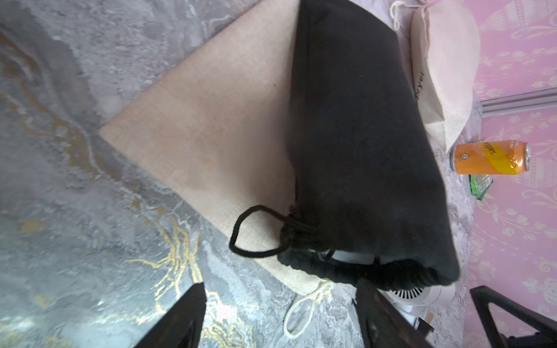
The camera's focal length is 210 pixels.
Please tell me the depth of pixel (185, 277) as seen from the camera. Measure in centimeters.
It's about 15.9 cm away.
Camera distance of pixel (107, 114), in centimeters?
Roughly 13.2 cm from the viewpoint.
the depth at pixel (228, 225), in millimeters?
The camera is 177 mm from pixel (228, 225).
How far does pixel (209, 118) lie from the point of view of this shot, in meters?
Maybe 0.167 m.
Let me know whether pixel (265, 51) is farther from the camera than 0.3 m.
no
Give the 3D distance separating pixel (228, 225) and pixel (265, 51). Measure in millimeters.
Somewhere around 152 mm.
